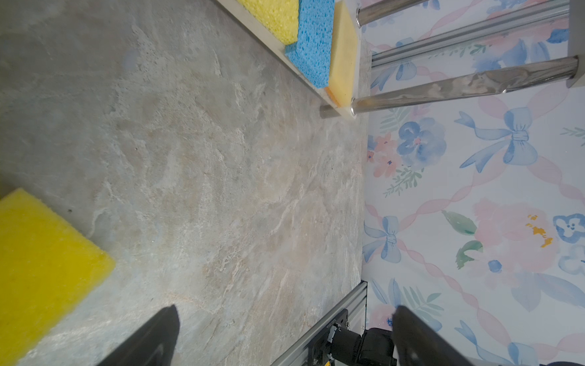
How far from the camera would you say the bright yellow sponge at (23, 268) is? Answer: Around 12.1 cm.
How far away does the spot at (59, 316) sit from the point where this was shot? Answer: Around 13.2 cm.
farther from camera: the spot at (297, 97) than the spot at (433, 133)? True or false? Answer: False.
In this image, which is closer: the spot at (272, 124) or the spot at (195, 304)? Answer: The spot at (195, 304).
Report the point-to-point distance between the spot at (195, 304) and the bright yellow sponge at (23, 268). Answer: Around 14.2 cm.
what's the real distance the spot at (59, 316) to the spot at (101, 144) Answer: Around 11.0 cm.
